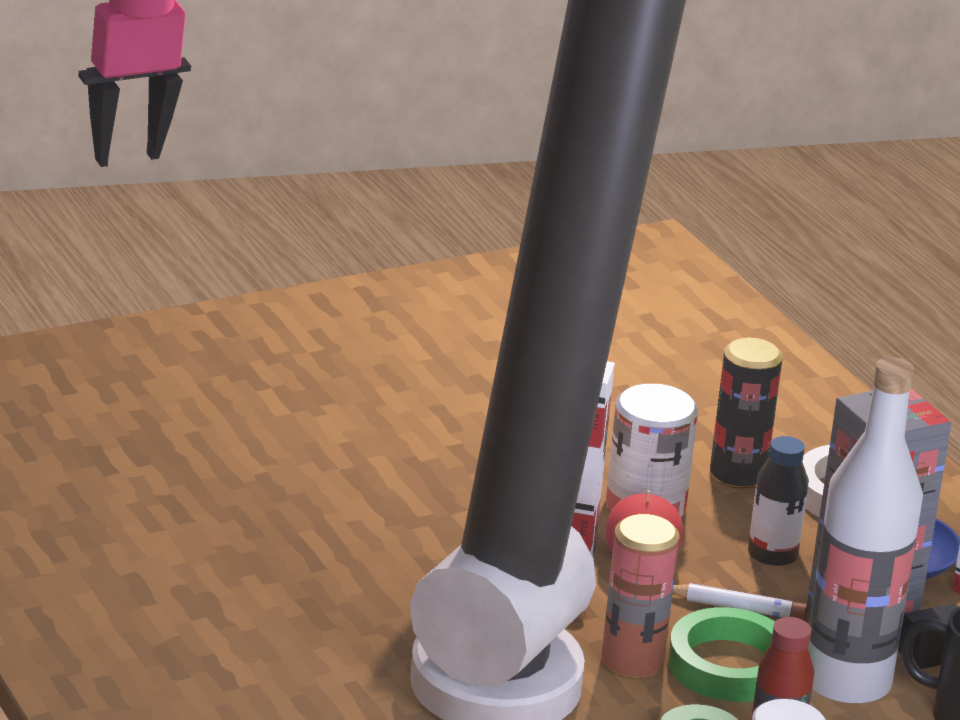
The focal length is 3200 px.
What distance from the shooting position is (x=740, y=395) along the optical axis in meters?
2.895

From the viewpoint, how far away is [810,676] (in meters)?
2.530

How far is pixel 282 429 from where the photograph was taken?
298.1 cm

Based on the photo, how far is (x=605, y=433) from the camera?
9.061ft

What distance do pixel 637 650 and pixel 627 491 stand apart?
0.804 ft

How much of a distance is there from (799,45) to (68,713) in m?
3.192

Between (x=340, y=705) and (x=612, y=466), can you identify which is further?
(x=612, y=466)

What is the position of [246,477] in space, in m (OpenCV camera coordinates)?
(-0.212, 0.106, 2.903)

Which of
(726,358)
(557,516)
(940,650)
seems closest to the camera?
(557,516)

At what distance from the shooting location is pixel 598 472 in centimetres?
275.7

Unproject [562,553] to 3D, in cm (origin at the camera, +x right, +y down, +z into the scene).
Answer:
(6.6, 15.5, 256.0)

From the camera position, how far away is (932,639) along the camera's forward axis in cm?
270.0

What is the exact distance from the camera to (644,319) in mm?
3216

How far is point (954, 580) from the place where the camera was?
2.815m

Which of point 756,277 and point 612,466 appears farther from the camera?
point 756,277

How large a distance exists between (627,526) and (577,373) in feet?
0.744

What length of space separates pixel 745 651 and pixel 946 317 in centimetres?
247.0

